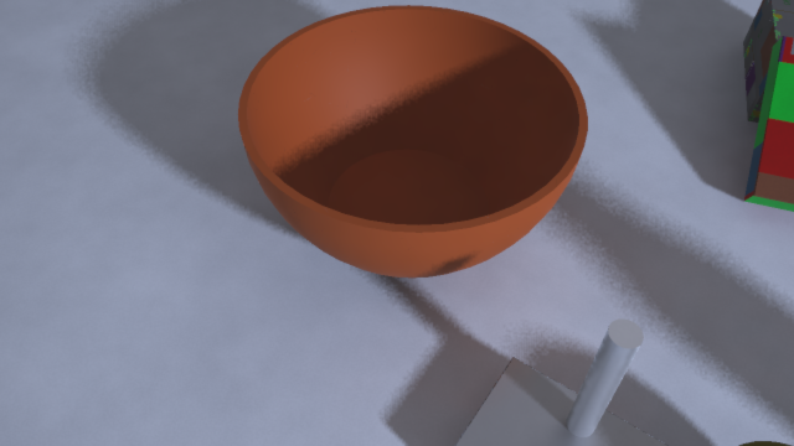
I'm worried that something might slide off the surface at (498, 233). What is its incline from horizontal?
84 degrees
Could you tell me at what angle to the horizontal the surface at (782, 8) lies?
0 degrees
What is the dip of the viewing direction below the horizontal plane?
49 degrees
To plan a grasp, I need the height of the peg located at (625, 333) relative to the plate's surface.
59mm
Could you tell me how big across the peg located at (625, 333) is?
10mm
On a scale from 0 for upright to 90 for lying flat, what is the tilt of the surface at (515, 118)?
26 degrees
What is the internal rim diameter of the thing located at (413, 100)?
128mm
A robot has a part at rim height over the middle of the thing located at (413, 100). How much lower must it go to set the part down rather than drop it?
60mm
